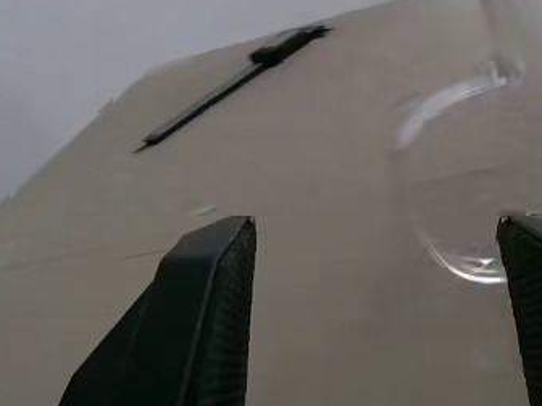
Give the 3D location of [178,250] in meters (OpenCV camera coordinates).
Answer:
(-0.012, 0.006, 0.081)

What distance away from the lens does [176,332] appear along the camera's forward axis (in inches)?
2.62

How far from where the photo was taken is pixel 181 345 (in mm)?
65

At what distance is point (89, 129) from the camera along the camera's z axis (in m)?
0.608

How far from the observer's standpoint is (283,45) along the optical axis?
1.940 ft

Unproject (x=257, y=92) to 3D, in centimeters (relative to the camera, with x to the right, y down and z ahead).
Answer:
(-1.1, -9.3, 53.5)

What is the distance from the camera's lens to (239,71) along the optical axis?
23.67 inches

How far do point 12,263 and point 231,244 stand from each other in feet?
1.165

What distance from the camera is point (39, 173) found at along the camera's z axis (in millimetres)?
545

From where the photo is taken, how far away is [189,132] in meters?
0.501

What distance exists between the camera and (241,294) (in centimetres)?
8.5

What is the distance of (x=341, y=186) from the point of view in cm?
32.8

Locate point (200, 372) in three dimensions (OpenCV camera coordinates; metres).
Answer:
(-0.007, 0.017, 0.063)
